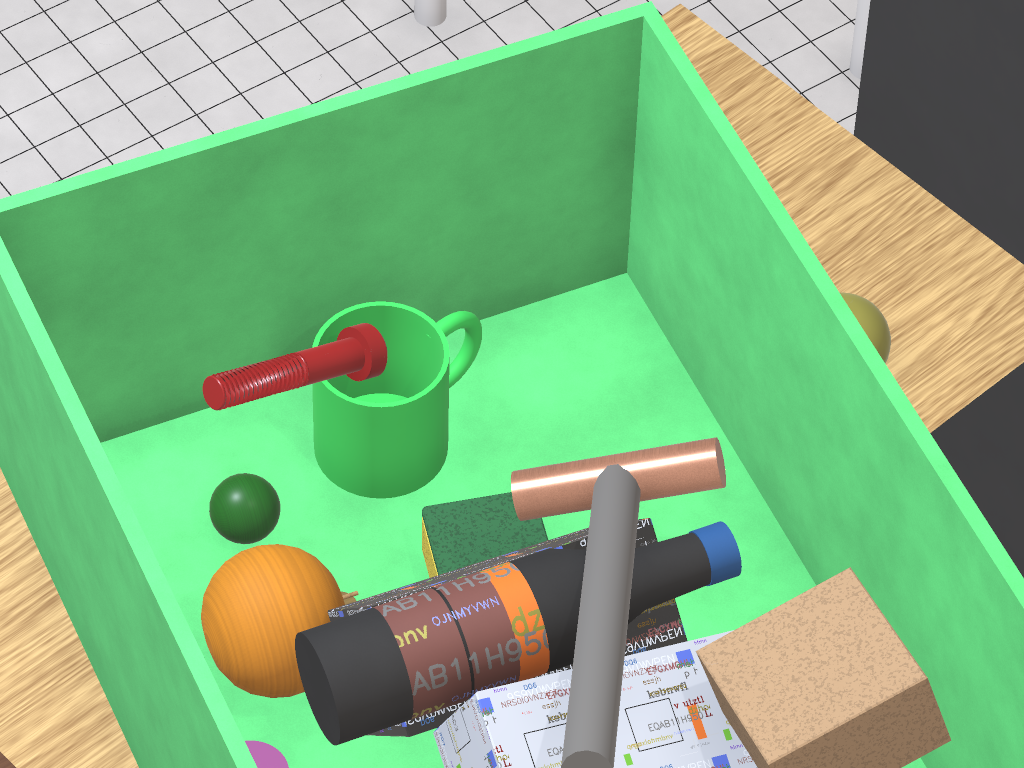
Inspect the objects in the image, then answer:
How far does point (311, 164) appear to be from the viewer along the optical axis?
2.27 metres

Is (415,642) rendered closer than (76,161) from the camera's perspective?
Yes

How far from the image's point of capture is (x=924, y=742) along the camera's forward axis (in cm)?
201.6

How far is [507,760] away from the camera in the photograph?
2.03 meters

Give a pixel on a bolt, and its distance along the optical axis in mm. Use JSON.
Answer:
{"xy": [301, 368], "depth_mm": 2273}

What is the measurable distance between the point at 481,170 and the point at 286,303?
0.441 feet

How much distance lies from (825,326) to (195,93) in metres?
1.44

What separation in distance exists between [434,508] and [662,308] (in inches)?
8.34

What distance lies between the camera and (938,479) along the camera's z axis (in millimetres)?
2095

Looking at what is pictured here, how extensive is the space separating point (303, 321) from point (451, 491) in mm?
130

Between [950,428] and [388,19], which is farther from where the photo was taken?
[388,19]

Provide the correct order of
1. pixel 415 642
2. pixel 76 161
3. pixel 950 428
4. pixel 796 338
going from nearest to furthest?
pixel 415 642 < pixel 796 338 < pixel 950 428 < pixel 76 161

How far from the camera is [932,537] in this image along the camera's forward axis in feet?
6.98

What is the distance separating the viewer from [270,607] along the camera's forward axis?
86.73 inches

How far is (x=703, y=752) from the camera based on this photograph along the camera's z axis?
206.8 centimetres

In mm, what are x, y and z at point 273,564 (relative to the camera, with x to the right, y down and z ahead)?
(-128, 97, 2216)

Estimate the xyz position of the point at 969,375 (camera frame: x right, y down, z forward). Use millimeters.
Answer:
(268, -5, 2422)

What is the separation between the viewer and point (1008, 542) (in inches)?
115.65

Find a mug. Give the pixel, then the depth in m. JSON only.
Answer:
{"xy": [394, 406], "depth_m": 2.288}
